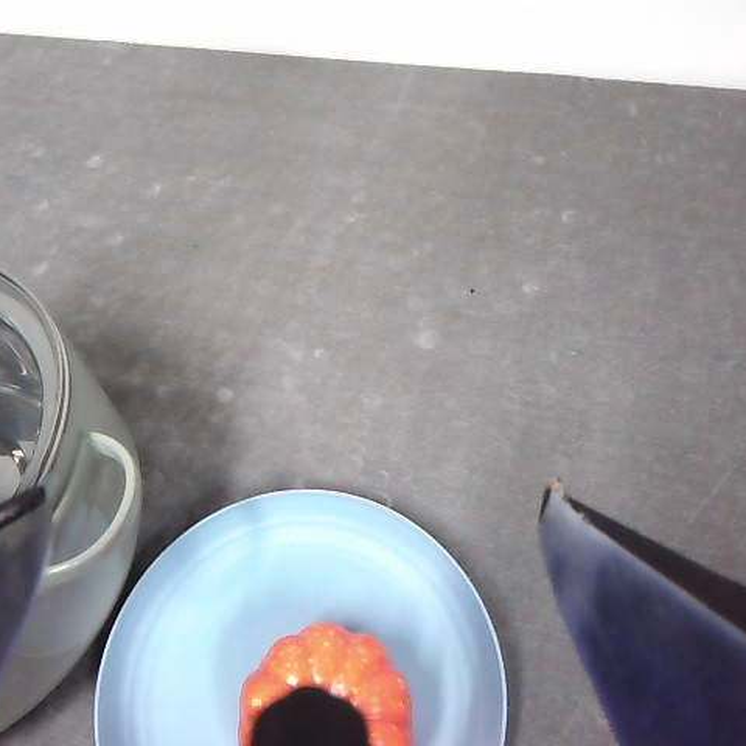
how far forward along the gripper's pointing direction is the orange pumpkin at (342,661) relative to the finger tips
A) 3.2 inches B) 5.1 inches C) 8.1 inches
B
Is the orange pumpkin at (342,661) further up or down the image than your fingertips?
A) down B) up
A
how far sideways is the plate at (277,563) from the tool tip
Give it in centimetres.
left by 1.1 centimetres
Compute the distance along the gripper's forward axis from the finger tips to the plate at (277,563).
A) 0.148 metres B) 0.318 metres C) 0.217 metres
C
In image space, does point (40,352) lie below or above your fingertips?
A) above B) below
A
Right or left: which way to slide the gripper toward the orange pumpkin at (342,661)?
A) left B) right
B
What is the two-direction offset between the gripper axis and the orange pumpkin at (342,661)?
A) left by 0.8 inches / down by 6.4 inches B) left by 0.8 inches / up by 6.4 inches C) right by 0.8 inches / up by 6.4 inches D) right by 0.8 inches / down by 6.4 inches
D
